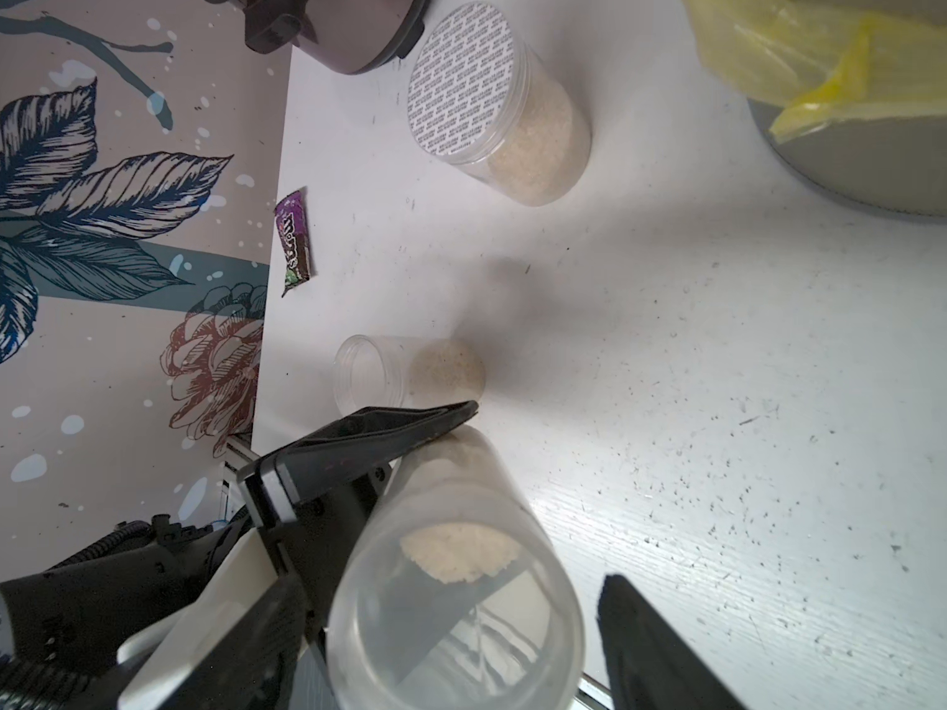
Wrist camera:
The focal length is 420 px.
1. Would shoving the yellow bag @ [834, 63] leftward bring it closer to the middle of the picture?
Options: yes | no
yes
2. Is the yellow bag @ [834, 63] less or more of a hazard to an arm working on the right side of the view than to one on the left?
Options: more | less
more
